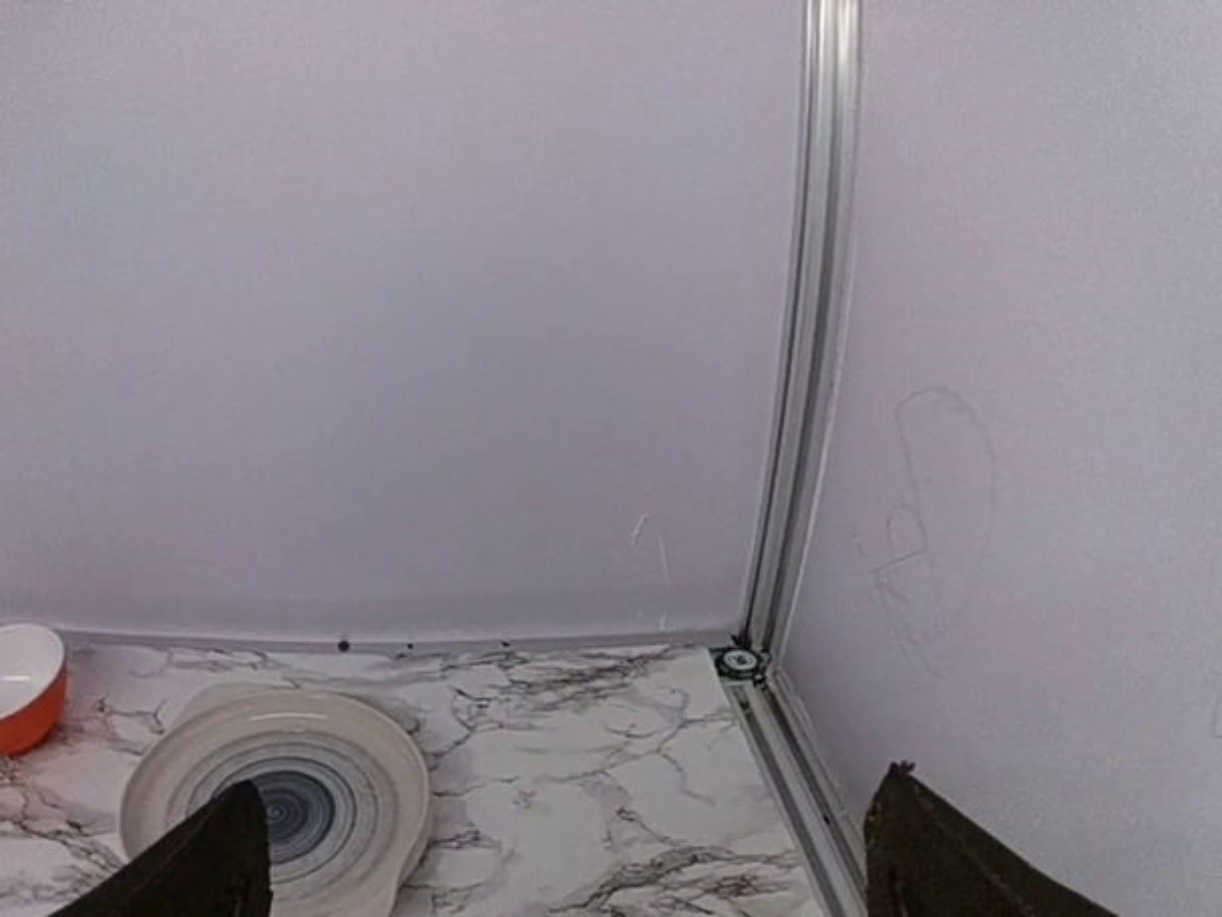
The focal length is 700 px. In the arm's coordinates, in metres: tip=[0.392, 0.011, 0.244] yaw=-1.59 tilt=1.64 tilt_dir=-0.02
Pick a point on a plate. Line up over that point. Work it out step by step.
Plate: at (334, 769)
Where the gripper would land: below the image
Gap right in the image ≈ -0.134 m
Gap up in the image ≈ 0.219 m
Image right, in the arm's axes = (cos(yaw), sin(yaw)) = (cos(-1.59), sin(-1.59)) = (-0.019, -1.000)
Image up, in the arm's axes = (-sin(yaw), cos(yaw)) = (1.000, -0.019)
Move = gap right × image right + gap up × image up = -0.134 × (-0.019, -1.000) + 0.219 × (1.000, -0.019) = (0.222, 0.130) m
Goal = tip + move = (0.392, 0.011) + (0.222, 0.130) = (0.614, 0.141) m
Length of the move = √(0.222² + 0.130²) = 0.257 m
Lined up already (within 0.02 m)? 0.257 ≥ 0.02, so no
